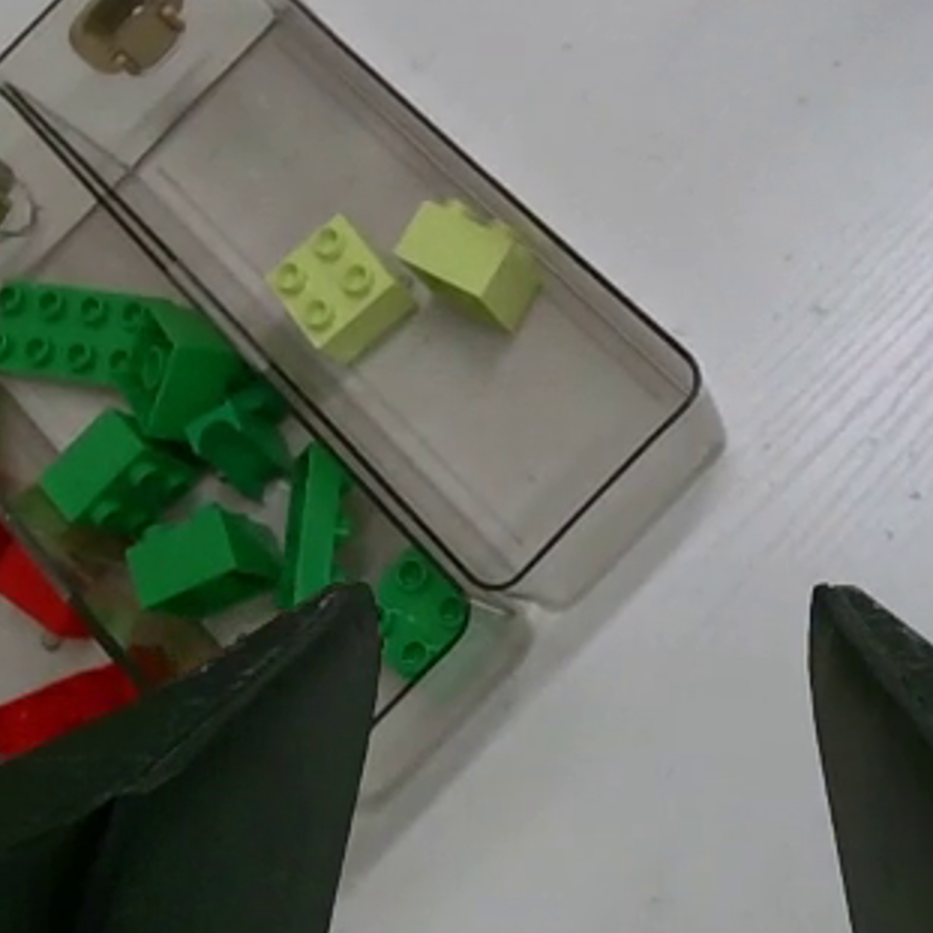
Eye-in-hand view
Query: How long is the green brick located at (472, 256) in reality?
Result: 1.6 in
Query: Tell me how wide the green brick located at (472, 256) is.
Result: 1.1 in
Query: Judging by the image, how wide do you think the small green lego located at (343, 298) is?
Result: 1.5 in
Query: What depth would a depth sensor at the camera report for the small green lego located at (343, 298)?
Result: 13.9 in
